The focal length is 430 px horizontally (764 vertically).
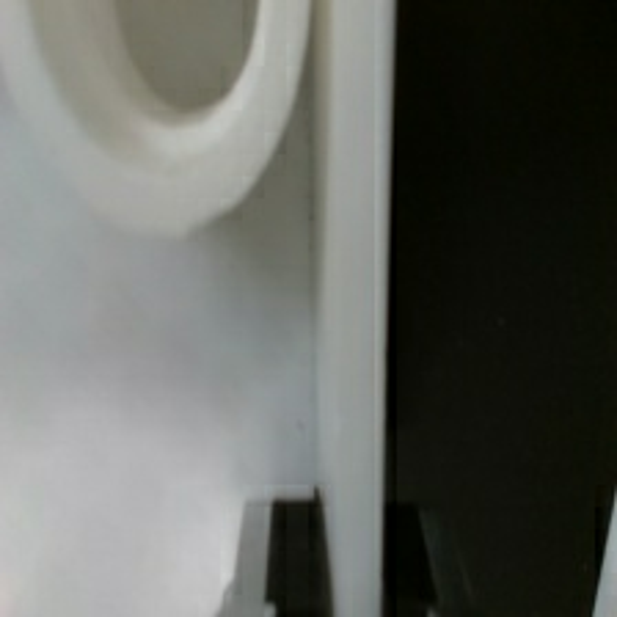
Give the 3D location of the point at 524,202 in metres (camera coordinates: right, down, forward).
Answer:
(0.047, -0.013, 0.097)

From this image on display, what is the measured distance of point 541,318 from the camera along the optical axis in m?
0.103

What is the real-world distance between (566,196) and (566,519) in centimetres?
4.9

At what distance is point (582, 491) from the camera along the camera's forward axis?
4.46 inches

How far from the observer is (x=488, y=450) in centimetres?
10.8

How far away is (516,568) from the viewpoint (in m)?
0.115

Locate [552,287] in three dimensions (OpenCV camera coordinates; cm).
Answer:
(5.6, -0.2, 10.2)

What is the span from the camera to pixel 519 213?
0.319 feet

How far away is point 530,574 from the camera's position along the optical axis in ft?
0.382

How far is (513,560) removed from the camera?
115 millimetres

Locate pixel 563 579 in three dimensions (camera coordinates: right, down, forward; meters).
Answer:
(0.068, 0.042, 0.118)

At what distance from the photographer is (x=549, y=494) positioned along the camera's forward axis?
0.112 meters

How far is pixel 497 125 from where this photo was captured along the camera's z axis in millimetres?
93
